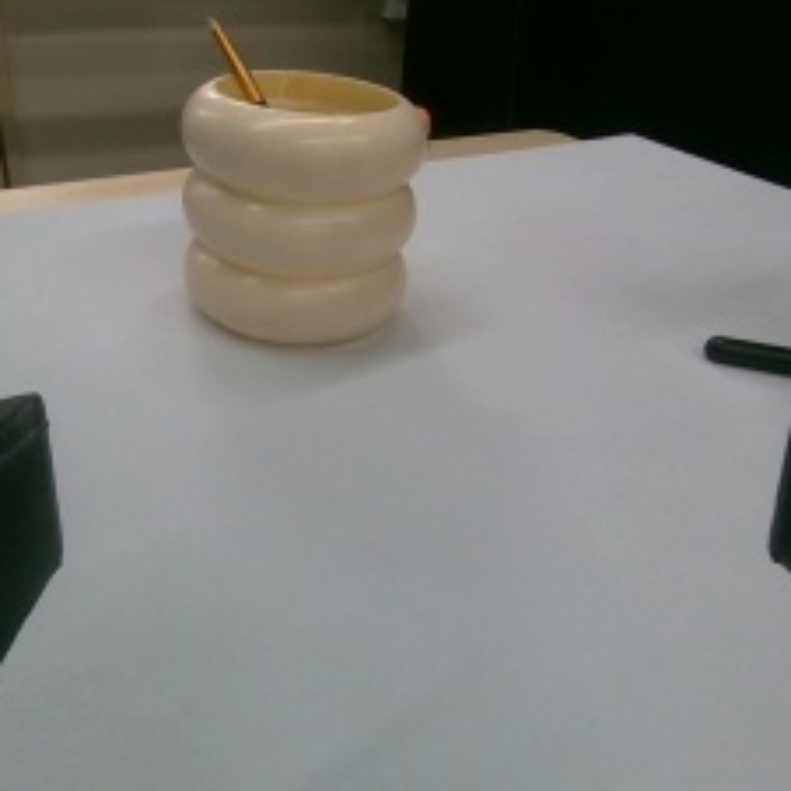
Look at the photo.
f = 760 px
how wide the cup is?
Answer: 3.8 inches, roughly.
